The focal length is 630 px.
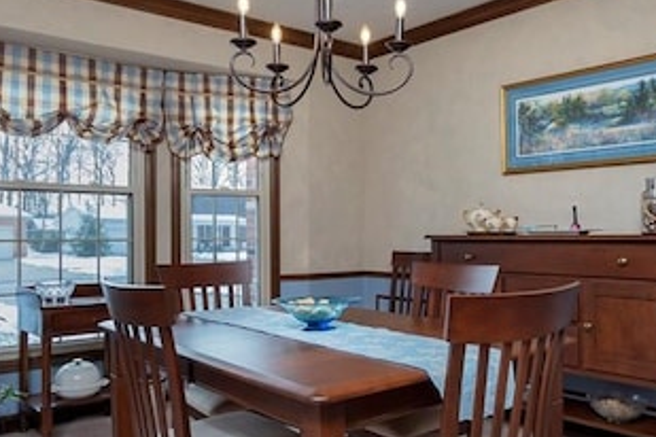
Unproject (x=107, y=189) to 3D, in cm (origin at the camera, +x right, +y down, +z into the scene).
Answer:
(-135, -17, 394)

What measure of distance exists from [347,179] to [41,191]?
208 centimetres

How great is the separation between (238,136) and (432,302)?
215cm

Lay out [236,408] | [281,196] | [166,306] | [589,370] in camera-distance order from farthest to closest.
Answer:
[281,196], [589,370], [236,408], [166,306]

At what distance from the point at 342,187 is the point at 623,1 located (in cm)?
223

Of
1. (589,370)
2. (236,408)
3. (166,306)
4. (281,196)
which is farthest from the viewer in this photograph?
(281,196)

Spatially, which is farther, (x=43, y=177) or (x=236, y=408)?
(x=43, y=177)

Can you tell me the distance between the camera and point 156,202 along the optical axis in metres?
4.07

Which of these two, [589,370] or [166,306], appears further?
[589,370]

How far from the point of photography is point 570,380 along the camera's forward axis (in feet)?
11.2

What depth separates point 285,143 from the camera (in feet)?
14.6

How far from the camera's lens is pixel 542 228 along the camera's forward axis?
3.45m

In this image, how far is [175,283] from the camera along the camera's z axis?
287 cm

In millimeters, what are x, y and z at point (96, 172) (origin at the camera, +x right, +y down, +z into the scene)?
(-1400, -272, 3915)

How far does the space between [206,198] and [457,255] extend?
178cm

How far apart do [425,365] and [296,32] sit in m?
3.20

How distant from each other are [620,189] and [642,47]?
2.36 ft

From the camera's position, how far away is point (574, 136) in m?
3.45

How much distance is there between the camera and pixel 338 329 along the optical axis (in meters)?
2.23

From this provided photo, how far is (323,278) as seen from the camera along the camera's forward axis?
4.59 m

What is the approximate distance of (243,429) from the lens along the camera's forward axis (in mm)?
1970

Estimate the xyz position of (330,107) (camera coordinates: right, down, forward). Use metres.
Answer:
(0.02, -0.80, 4.63)

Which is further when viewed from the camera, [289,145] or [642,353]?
[289,145]
